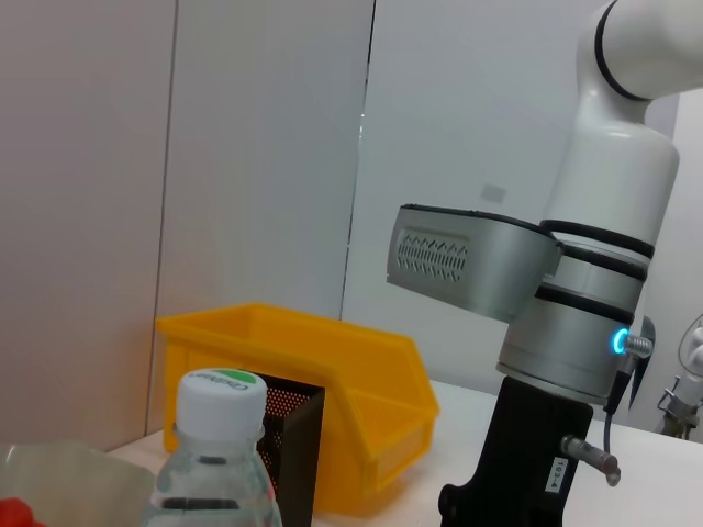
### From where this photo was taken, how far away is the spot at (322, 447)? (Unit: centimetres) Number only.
50.8

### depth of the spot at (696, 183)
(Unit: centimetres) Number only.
227.0

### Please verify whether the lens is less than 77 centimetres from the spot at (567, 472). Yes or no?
Yes.

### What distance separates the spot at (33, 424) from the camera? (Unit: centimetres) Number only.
51.1

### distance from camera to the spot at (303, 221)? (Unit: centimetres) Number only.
84.7

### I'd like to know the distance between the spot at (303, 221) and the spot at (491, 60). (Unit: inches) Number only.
12.9

